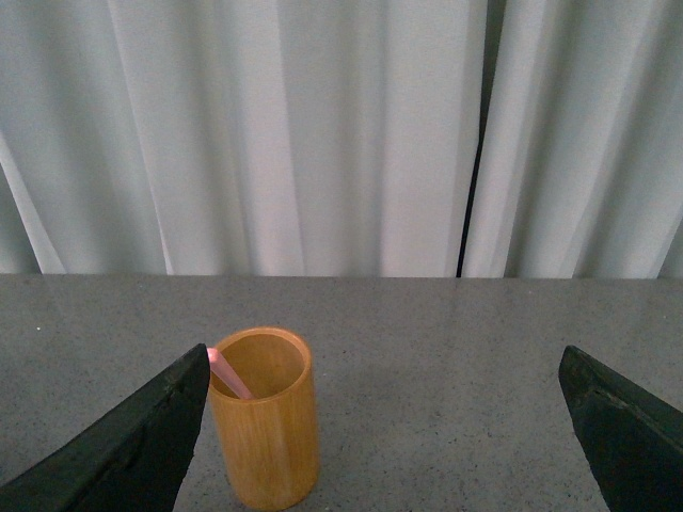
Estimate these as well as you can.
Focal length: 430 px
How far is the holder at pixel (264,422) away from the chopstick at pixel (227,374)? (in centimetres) 6.5
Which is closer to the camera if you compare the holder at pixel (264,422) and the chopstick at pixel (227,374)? chopstick
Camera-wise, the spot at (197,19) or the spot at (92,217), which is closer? spot at (197,19)
